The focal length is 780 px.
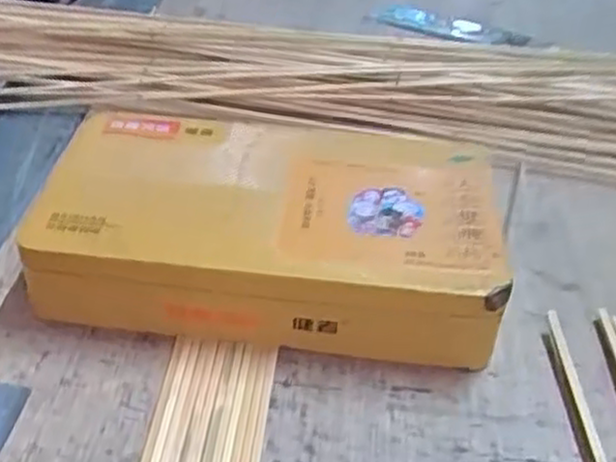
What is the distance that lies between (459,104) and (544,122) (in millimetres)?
46

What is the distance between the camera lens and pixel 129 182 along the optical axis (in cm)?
31.9

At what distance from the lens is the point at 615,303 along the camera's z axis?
0.331m

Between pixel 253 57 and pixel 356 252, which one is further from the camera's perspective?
pixel 253 57

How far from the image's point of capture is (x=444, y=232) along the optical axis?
30.4 centimetres

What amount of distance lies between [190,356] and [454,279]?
10.3 centimetres

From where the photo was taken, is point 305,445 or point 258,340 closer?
point 305,445

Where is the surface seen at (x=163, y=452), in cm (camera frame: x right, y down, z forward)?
(-4.9, 7.5, 26.0)

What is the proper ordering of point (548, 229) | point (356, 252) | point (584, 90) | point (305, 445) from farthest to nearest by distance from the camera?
point (584, 90) → point (548, 229) → point (356, 252) → point (305, 445)

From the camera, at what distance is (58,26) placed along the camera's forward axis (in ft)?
1.576

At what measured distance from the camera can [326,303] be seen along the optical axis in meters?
0.285

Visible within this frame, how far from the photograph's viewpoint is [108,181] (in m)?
0.321

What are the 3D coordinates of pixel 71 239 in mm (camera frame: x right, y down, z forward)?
(-90, 3, 290)

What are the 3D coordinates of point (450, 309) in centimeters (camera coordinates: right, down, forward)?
(5.1, 2.8, 28.2)

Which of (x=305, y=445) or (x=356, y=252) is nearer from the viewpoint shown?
(x=305, y=445)

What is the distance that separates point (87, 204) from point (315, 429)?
4.91 inches

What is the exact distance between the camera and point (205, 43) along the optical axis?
0.451 metres

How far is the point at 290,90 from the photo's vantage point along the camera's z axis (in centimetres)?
43.9

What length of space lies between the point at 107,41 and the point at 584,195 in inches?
11.34

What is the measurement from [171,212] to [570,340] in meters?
0.166

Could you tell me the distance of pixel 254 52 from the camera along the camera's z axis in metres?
0.449

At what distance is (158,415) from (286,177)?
11.3 centimetres

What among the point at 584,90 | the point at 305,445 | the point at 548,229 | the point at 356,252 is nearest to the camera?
the point at 305,445
